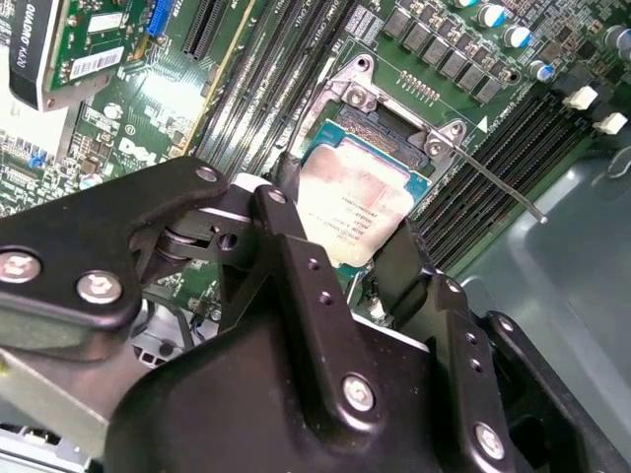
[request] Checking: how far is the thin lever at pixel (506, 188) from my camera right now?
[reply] ~20.5cm
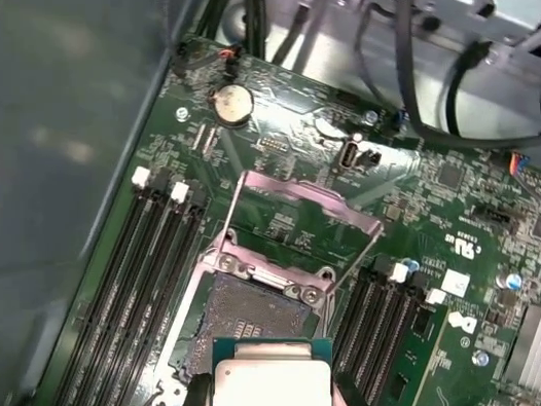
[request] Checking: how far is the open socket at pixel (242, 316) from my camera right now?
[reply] ~20.9cm
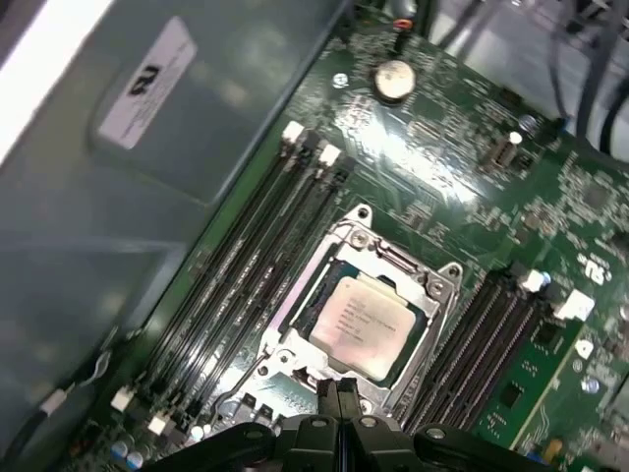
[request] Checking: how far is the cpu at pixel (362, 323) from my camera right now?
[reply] ~19.2cm
